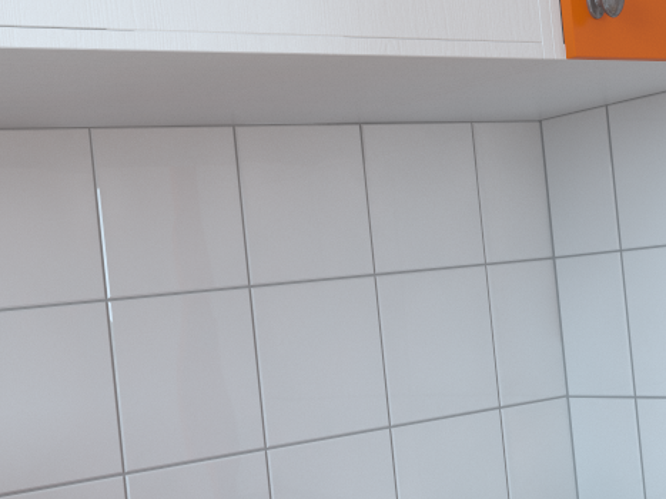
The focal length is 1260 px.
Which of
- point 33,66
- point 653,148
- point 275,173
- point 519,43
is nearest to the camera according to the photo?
point 33,66

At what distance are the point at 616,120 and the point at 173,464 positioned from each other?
722 mm

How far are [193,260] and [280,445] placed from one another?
241 mm

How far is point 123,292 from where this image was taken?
1.34 meters

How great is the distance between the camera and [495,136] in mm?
1710

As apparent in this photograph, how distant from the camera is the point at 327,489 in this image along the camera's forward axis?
1488 millimetres

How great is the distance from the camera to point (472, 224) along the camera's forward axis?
65.8 inches

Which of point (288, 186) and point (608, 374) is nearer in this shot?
point (288, 186)

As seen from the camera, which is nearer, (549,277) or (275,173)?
(275,173)

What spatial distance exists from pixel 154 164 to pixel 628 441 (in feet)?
2.38

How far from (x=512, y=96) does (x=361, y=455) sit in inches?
17.9

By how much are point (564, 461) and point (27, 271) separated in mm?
818

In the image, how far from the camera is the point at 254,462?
4.68 ft

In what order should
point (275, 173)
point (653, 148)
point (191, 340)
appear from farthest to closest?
point (653, 148) > point (275, 173) > point (191, 340)

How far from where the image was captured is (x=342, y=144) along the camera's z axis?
1548 millimetres

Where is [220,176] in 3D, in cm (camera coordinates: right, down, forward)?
(-13, -8, 143)

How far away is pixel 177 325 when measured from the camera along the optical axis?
1.38 meters

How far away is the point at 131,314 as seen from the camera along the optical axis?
134 centimetres

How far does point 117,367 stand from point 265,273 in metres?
0.22

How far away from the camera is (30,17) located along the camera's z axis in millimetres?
919

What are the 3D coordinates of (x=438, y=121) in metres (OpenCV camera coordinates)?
(0.13, -0.16, 1.65)

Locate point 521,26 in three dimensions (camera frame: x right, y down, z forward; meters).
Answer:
(0.17, -0.21, 1.24)

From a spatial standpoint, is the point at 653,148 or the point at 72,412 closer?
the point at 72,412
